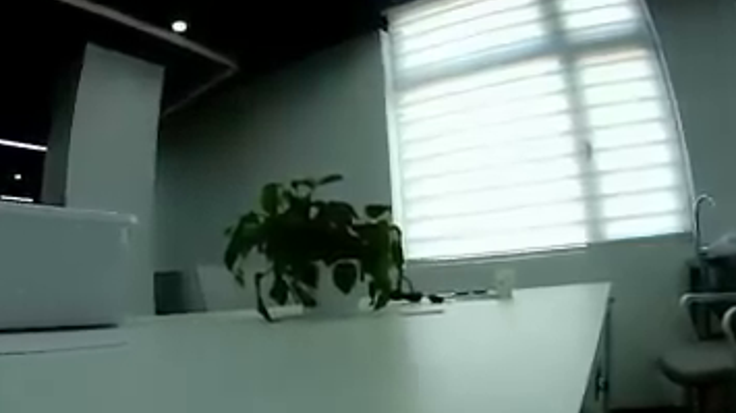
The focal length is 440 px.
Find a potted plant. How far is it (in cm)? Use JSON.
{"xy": [322, 250], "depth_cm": 96.8}
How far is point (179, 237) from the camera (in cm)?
407.6
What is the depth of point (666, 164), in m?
2.004
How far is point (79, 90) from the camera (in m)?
2.651
